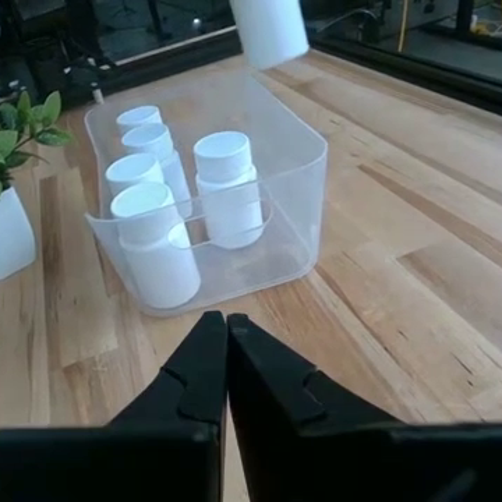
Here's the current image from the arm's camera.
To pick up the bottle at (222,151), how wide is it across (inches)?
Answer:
Measured across, the bottle at (222,151) comes to 1.2 in.
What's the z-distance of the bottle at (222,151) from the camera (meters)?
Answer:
The bottle at (222,151) lies at roughly 0.281 m from the camera.
